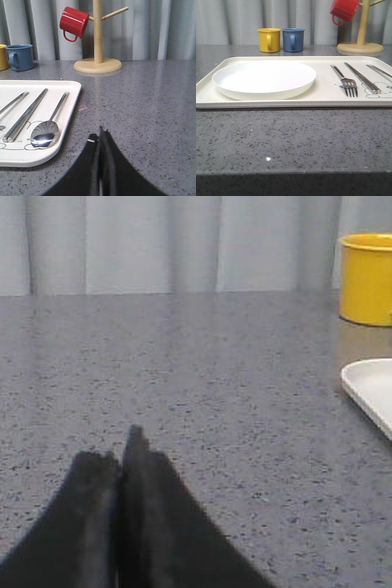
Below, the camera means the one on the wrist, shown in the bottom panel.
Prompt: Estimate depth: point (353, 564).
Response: roughly 29.1 cm

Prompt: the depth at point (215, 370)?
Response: roughly 49.9 cm

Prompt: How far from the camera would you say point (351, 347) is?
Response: roughly 55.3 cm

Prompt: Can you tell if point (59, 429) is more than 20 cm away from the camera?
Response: yes

